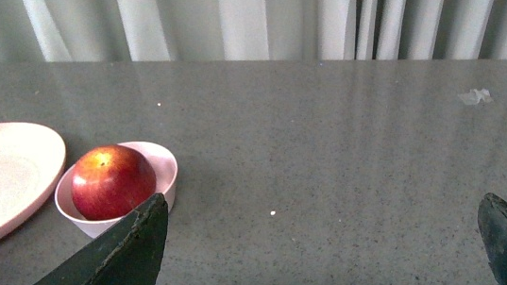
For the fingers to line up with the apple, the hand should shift 7.0 inches to the left.
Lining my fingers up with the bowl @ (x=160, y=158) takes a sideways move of 6.2 inches to the left.
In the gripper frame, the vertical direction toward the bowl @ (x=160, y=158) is down.
